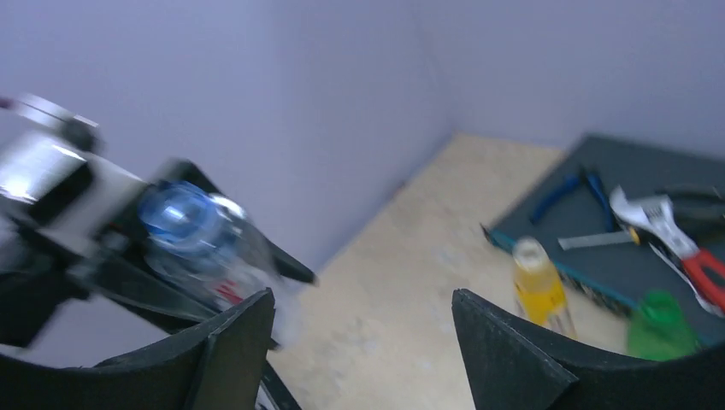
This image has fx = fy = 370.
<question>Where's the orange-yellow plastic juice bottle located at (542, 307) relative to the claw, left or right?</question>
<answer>Right</answer>
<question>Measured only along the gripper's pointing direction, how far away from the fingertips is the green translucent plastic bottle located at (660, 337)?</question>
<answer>92 mm</answer>
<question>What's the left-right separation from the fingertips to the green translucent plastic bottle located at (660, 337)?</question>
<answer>Right 285 mm</answer>
